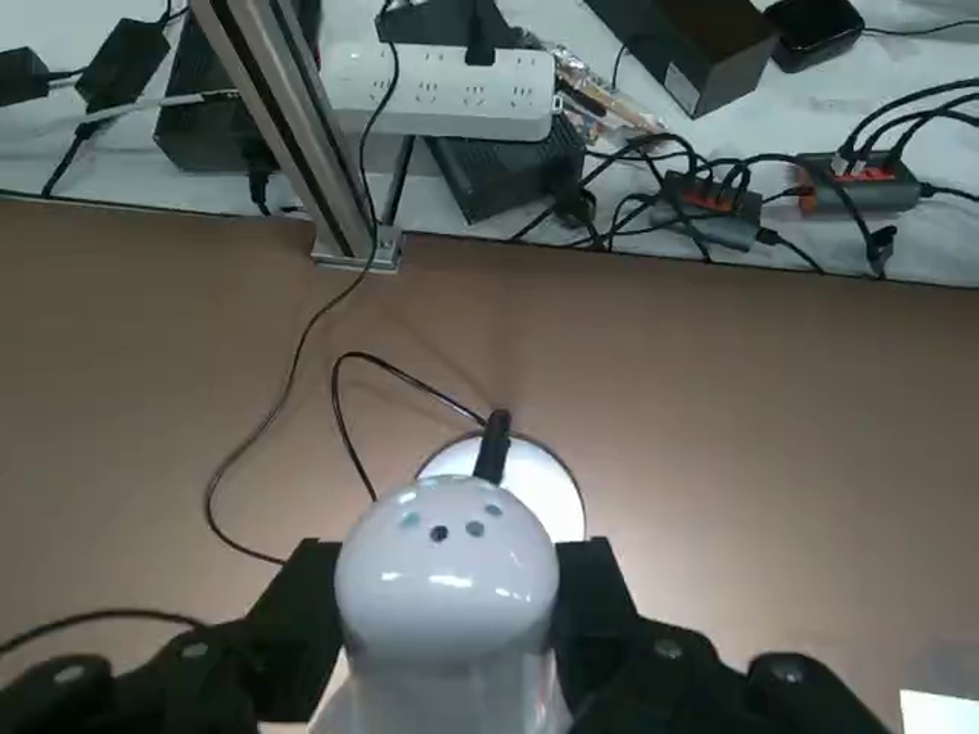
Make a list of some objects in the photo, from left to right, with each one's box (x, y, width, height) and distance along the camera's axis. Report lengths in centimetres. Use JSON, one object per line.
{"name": "black power adapter", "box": [41, 18, 129, 179], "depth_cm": 64.2}
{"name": "black box", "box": [153, 0, 168, 173], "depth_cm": 55.6}
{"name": "white power strip", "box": [321, 43, 239, 98], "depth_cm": 51.8}
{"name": "black box", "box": [375, 0, 144, 49], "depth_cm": 57.8}
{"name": "white round disc", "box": [418, 436, 168, 107], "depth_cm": 45.7}
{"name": "black box", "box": [425, 115, 159, 108], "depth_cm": 51.6}
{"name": "black box", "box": [586, 0, 191, 118], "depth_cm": 54.8}

